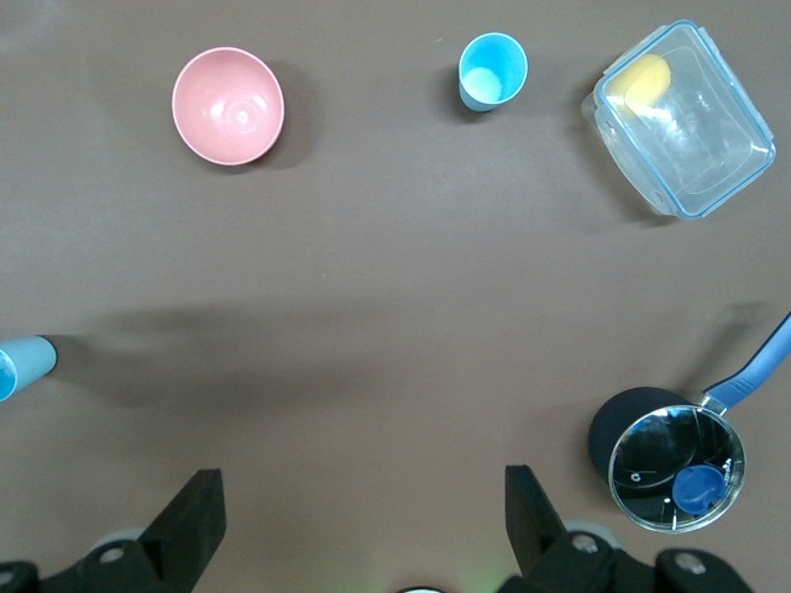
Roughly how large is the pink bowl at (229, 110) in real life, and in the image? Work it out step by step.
Real span: about 13.3 cm
Edges: (186, 65), (269, 148)
Apparent span = sqrt((269 - 186)^2 + (148 - 65)^2) = 117 px
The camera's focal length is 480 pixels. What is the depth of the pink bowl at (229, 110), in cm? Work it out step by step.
Distance from the camera = focal length * real span / apparent span = 480 * 13.3 / 117 = 54.6 cm
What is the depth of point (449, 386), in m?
0.668
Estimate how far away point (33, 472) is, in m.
0.696
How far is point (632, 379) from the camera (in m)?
0.664
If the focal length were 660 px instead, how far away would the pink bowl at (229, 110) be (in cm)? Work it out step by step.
Distance from the camera = focal length * real span / apparent span = 660 * 13.3 / 117 = 75.0 cm
